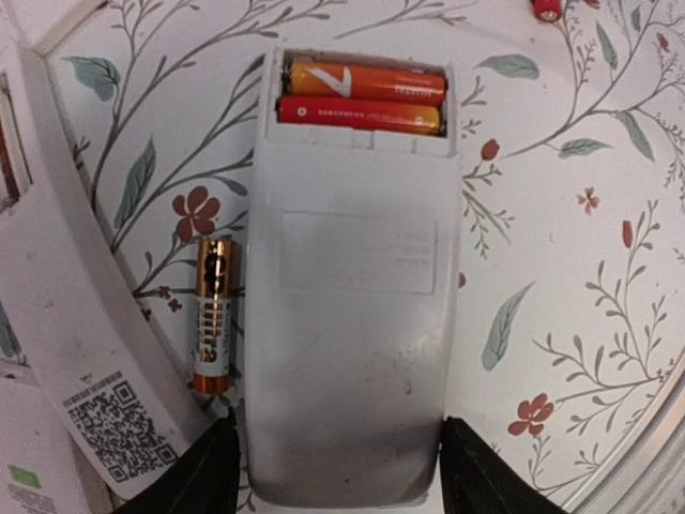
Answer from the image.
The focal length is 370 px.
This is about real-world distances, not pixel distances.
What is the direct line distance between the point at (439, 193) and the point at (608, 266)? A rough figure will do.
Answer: 3 inches
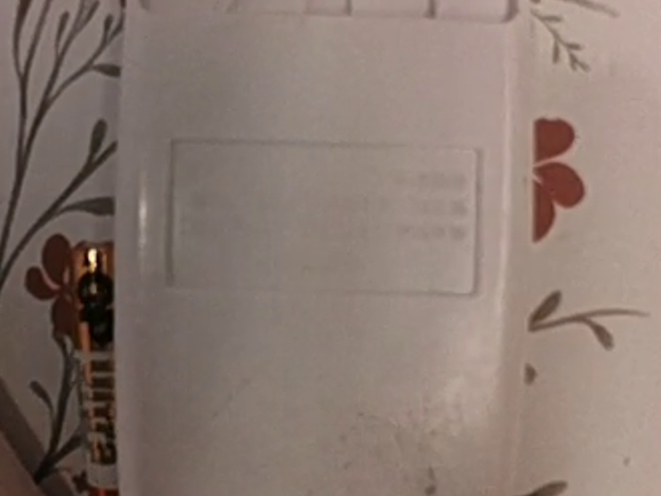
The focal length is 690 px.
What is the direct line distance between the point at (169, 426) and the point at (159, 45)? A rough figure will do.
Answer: 2 inches
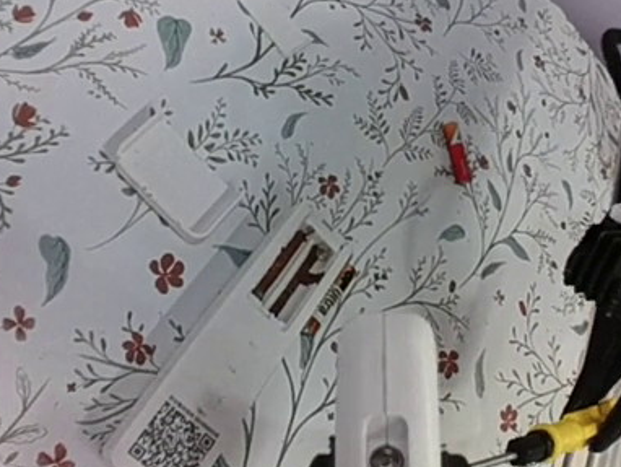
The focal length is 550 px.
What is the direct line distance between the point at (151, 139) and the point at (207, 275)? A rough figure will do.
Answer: 3 inches
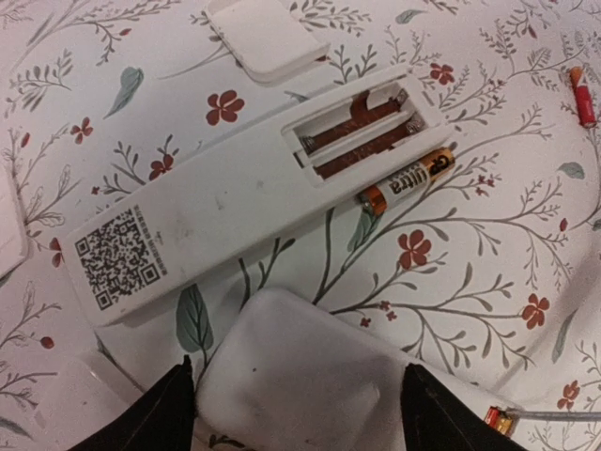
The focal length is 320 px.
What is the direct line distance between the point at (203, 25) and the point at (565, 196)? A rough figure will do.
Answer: 8 inches
